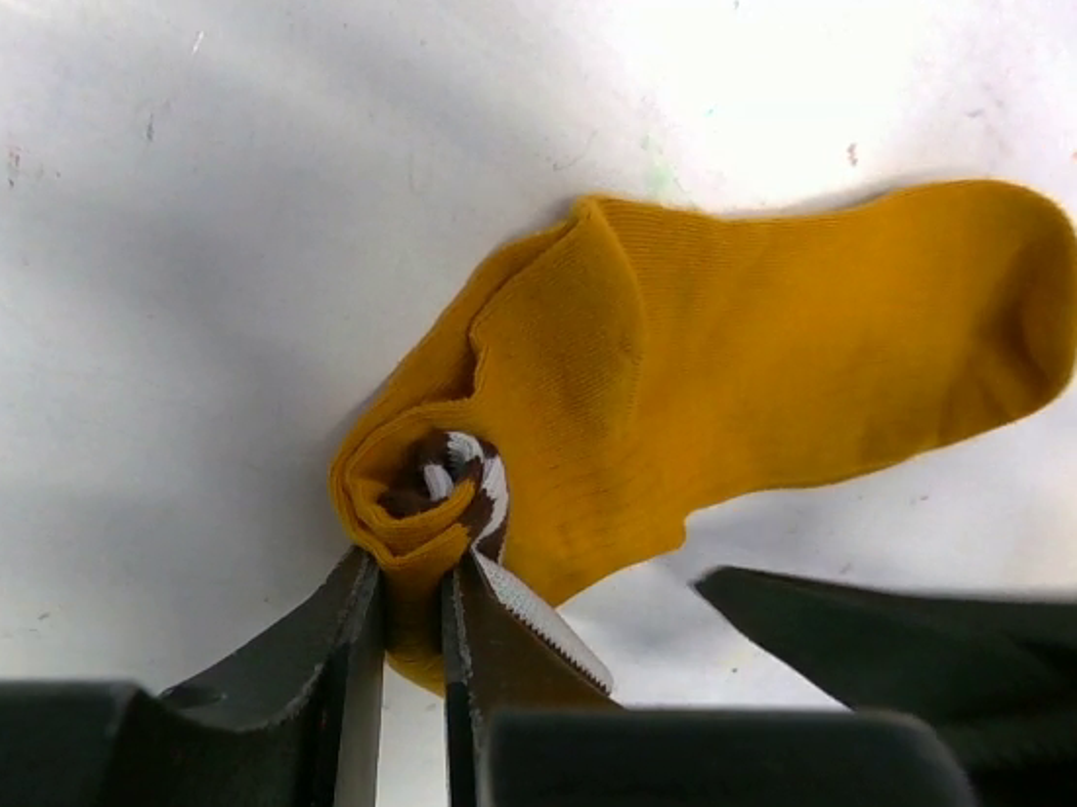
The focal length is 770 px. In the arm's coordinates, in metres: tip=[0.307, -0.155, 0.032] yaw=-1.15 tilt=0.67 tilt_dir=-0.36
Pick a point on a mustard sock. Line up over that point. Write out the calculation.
Mustard sock: pixel (657, 364)
Where the gripper would land: (418, 556)
Gap right in the image ≈ 0.072 m
Gap up in the image ≈ 0.025 m
Image right, in the arm's axes = (cos(yaw), sin(yaw)) = (cos(-1.15), sin(-1.15)) = (0.408, -0.913)
Image up, in the arm's axes = (-sin(yaw), cos(yaw)) = (0.913, 0.408)
Move = gap right × image right + gap up × image up = 0.072 × (0.408, -0.913) + 0.025 × (0.913, 0.408) = (0.052, -0.056) m
Target = tip + move = (0.307, -0.155) + (0.052, -0.056) = (0.359, -0.211) m
Distance to move = √(0.052² + (-0.056)²) = 0.076 m
Lined up already (within 0.02 m)? 0.076 ≥ 0.02, so no
